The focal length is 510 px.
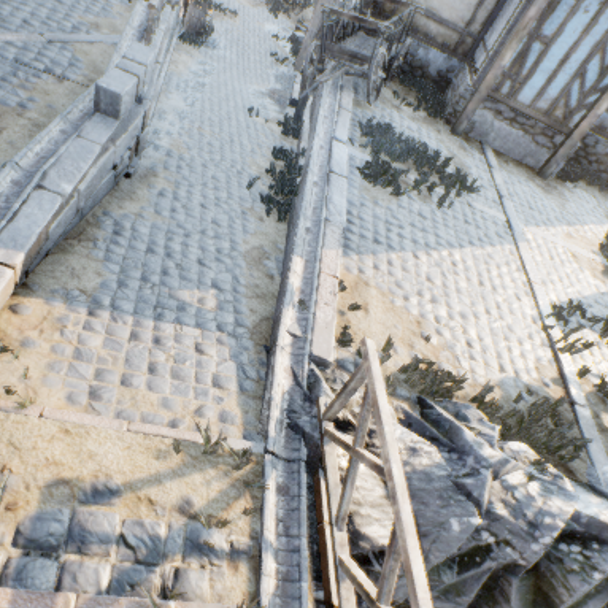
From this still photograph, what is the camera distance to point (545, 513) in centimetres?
564

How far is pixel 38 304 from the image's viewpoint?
536 centimetres

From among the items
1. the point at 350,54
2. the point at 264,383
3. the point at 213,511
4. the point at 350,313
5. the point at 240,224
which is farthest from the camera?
the point at 350,54

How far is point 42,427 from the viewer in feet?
13.3

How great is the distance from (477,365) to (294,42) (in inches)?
869

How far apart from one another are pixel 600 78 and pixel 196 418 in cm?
1325

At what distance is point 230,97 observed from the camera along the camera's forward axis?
645 inches

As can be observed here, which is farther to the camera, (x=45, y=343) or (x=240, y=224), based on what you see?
(x=240, y=224)

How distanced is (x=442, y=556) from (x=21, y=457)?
406 cm

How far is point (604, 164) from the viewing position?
51.8ft

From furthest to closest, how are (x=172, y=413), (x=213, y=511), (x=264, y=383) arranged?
(x=264, y=383), (x=172, y=413), (x=213, y=511)

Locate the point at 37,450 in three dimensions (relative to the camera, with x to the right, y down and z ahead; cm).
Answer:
(-220, 120, 390)

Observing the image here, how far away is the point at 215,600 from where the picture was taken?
363cm

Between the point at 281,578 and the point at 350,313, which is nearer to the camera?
the point at 281,578

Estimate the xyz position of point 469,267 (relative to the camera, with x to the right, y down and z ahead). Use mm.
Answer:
(2848, -576, 9296)

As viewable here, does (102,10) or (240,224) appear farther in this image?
(102,10)

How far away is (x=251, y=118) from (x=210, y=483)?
12932 mm

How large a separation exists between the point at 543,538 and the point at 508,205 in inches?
321

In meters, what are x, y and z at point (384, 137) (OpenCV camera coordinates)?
(1.66, -3.45, 11.44)

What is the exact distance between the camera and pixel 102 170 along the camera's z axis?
24.1 ft

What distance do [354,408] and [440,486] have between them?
1.19 metres

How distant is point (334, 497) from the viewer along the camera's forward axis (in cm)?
439

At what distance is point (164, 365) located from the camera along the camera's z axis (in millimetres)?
5310
